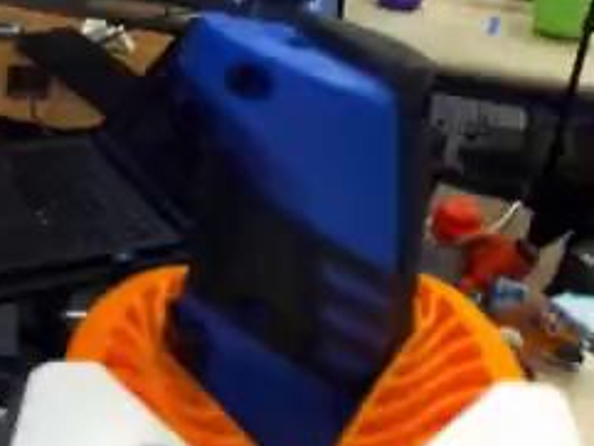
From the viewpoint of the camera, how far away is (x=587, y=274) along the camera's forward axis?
1087 millimetres

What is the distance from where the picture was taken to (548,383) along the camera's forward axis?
819mm

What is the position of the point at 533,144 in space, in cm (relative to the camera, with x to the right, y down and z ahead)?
(71.0, -23.8, 273.7)

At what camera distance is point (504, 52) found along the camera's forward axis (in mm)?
2127

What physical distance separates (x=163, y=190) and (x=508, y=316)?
1.280 feet

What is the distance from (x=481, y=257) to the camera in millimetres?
1110

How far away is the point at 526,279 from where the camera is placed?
3.611 ft

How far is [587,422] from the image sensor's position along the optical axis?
775 millimetres

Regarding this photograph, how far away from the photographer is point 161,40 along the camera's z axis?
179.3cm

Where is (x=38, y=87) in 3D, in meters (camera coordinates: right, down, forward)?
(-0.429, -0.225, 1.484)

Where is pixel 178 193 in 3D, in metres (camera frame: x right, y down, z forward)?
(-0.128, -0.032, 0.971)

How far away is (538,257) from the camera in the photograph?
114.4 centimetres

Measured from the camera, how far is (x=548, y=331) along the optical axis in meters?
0.834

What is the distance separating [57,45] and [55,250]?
2.885 feet
